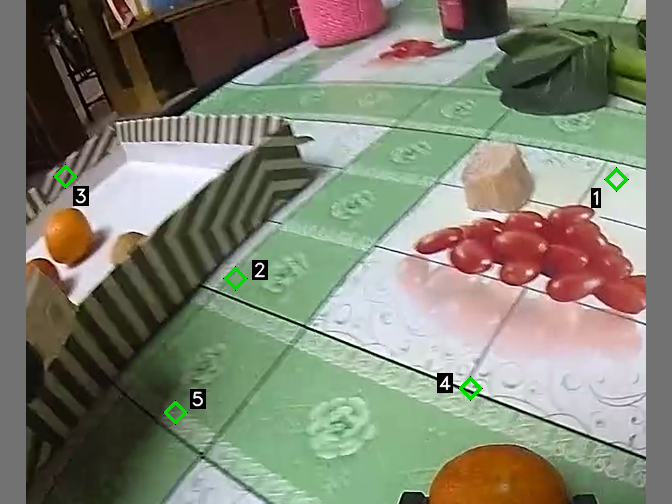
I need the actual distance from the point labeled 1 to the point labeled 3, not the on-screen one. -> 14.9in
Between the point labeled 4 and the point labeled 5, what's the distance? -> 4.3in
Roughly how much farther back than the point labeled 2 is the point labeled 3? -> 5.6in
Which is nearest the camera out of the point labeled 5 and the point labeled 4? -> The point labeled 4
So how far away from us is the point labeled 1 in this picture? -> 8.3in
